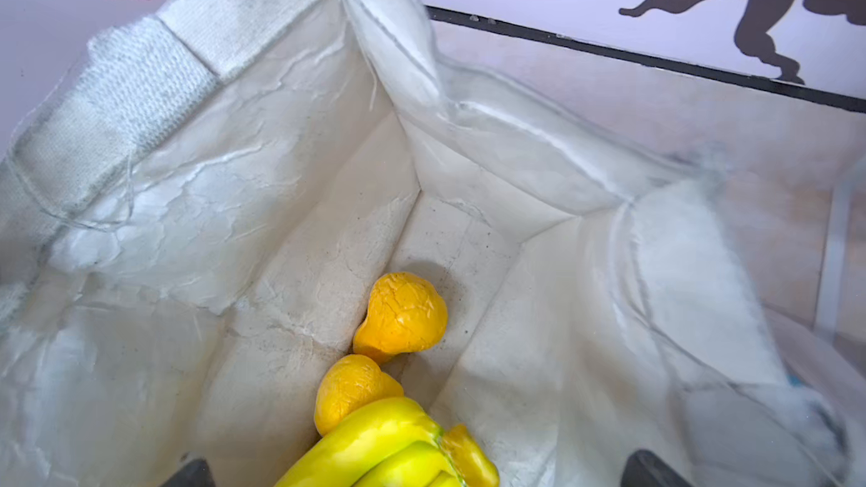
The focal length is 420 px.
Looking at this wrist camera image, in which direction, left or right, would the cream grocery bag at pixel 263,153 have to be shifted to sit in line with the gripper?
Right.
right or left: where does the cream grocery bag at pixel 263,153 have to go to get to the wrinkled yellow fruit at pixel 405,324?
Right.
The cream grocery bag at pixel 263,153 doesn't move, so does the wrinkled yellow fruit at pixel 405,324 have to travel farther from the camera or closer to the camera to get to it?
Closer.
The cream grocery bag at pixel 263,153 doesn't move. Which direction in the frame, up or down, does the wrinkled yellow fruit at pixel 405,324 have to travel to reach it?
Up.
